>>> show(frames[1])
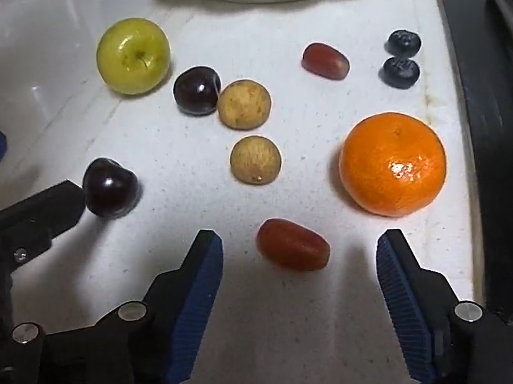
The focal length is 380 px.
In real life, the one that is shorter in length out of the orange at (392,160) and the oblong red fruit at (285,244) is the oblong red fruit.
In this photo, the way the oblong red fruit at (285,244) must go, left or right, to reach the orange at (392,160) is right.
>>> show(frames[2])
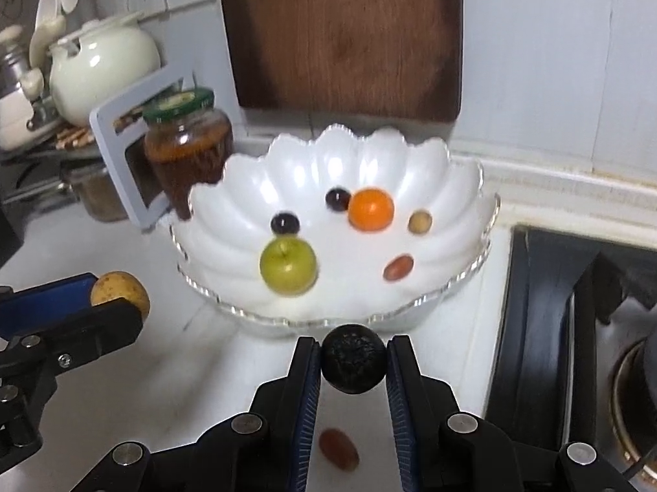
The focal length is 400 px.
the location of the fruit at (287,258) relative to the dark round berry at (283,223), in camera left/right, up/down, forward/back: 16 millimetres to the right, 31 millimetres down and 73 millimetres back
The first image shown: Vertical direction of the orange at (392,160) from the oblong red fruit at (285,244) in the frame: up
